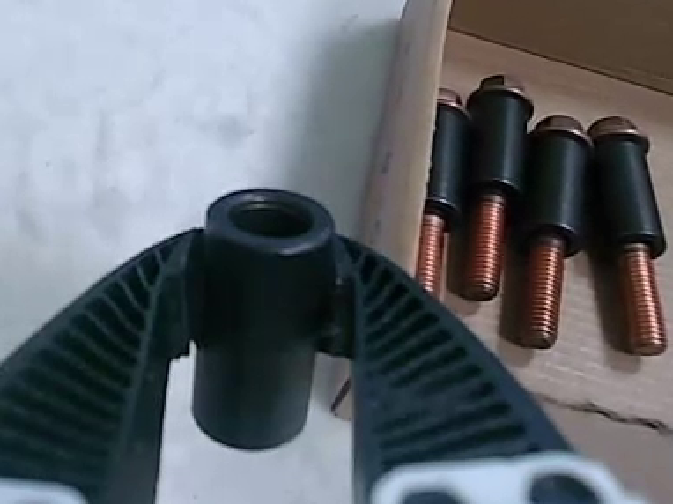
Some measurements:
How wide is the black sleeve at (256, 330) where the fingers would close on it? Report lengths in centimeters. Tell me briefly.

The true width of the black sleeve at (256, 330) is 2.3 centimeters.

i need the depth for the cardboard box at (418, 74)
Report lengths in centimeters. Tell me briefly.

The depth of the cardboard box at (418, 74) is 20.8 centimeters.

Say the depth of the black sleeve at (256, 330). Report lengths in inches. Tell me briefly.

The black sleeve at (256, 330) lies at roughly 4.9 inches from the camera.

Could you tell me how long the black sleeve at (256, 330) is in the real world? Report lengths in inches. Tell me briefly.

Measured along its longest side, the black sleeve at (256, 330) is about 1.7 inches.

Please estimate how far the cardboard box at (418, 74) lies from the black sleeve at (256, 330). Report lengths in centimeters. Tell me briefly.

Between the cardboard box at (418, 74) and the black sleeve at (256, 330), the distance is 10.3 centimeters.

